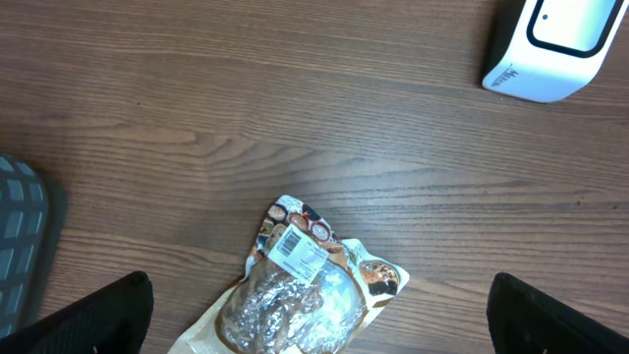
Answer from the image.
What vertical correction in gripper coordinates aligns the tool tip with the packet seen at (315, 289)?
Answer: down by 15.9 cm
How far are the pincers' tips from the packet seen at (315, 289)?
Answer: ~22.4 cm
